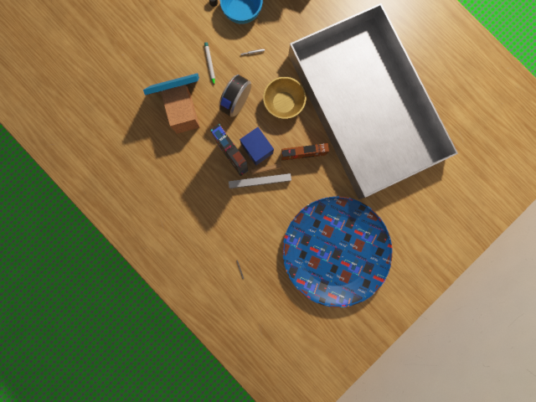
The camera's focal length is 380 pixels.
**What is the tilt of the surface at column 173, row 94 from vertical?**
~90 deg

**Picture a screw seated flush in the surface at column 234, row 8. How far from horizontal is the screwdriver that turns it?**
~90 deg

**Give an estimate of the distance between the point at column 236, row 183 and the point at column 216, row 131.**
~5.4 inches

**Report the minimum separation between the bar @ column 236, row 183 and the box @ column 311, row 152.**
~1.3 inches

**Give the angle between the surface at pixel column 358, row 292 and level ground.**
~26 deg

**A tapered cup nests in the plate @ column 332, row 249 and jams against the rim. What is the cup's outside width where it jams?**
~9.1 inches

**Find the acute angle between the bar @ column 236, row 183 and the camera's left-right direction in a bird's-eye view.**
~7 deg

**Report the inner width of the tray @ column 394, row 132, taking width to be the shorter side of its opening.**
~8.4 inches

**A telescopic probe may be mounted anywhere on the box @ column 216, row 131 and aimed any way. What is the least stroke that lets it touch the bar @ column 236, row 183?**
~0.4 inches

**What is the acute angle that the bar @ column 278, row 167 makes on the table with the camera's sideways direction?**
~13 deg

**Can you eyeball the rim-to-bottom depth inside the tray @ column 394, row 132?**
~2.0 inches

